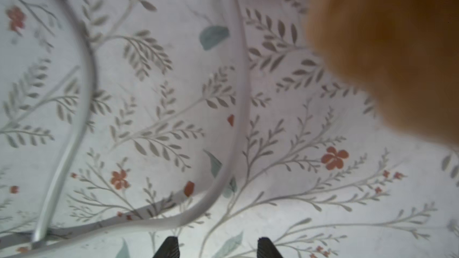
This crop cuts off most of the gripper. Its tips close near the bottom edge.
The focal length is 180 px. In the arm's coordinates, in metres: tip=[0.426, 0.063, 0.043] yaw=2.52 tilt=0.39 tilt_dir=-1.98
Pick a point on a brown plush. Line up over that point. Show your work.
Brown plush: pixel (394, 38)
Spot straight below the gripper: (221, 222)
Offset right in the image ~ 0.096 m
Offset up in the image ~ 0.107 m
Image right, in the arm's axes = (cos(yaw), sin(yaw)) = (cos(2.52), sin(2.52)) = (-0.813, 0.582)
Image up, in the arm's axes = (-sin(yaw), cos(yaw)) = (-0.582, -0.813)
Move = offset right * image right + offset up * image up = 0.096 * (-0.813, 0.582) + 0.107 * (-0.582, -0.813) = (-0.140, -0.031) m
Goal = tip + move = (0.426, 0.063) + (-0.140, -0.031) = (0.286, 0.032) m
Length of the move = sqrt((-0.140)**2 + (-0.031)**2) = 0.143 m
Already lined up (within 0.02 m)? 0.143 >= 0.02, so no
